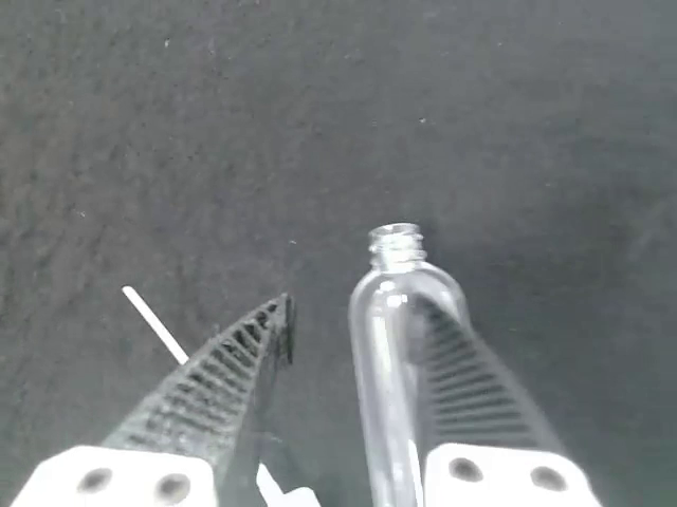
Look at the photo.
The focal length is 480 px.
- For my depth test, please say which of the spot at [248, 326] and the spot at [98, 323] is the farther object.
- The spot at [98, 323].
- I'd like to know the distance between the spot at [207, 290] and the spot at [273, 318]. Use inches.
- About 3.3 inches apart.
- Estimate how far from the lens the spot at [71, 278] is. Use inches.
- I'd say 7.8 inches.
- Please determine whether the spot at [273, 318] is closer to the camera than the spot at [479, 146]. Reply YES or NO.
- YES
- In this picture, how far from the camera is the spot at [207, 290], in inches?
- Estimated at 7.8 inches.
